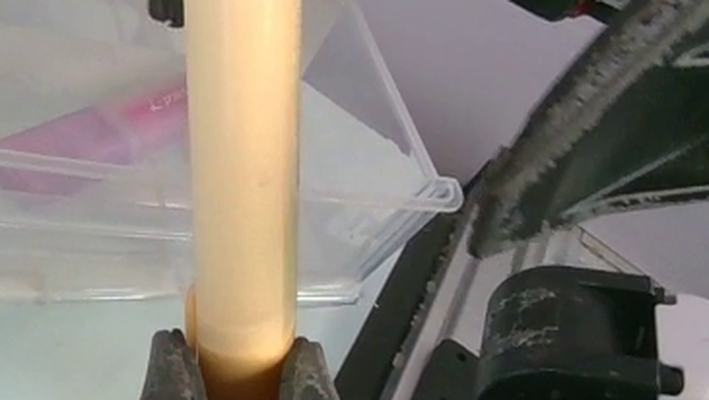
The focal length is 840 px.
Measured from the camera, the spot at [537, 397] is 32.9 cm away.
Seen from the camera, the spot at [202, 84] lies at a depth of 11.2 cm.
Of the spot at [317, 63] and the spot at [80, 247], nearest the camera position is the spot at [80, 247].
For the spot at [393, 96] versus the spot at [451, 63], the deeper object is the spot at [451, 63].
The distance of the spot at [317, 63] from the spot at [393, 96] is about 5.4 cm.
